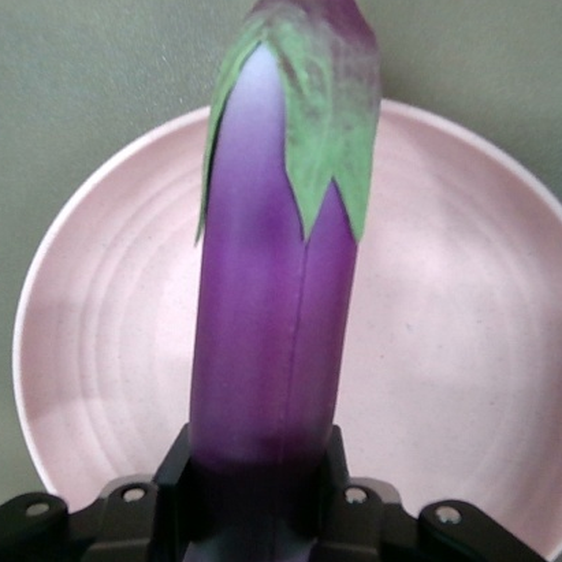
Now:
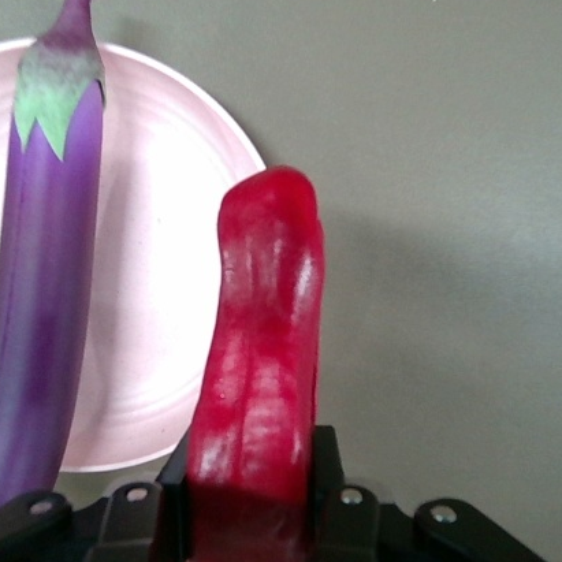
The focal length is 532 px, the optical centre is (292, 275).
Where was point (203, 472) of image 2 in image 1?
moved
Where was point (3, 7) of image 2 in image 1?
[186, 40]
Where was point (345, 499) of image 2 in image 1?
on the gripper
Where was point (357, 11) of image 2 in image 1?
out of view
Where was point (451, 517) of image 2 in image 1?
on the gripper
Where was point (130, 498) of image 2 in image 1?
on the gripper
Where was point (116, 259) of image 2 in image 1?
[348, 378]
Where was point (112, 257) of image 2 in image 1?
[343, 376]
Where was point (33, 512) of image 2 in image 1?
on the gripper
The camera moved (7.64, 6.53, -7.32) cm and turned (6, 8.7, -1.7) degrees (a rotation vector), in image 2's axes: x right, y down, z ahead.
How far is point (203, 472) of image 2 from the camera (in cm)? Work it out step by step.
Match in image 1: it moved, so can't triangulate
Estimated depth ≈ 12.0 cm
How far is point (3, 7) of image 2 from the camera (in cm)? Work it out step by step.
Match in image 1: (186, 40)
Lens distortion: small
Without the rotation = (186, 40) rotated by (-6, -8.7, 1.7) degrees = (111, 92)
Parallax in x = 111 − 3 = 108 px
Pixels from centre = 111 − 292 = -181 px
Depth = (focal length × move right − pixels from centre × move ahead) / parallax = (532 × 7.64 − (-181) × (-7.32)) / 108 = (4064.48 − 1324.92) / 108 = 2739.56 / 108 = 25.4 cm
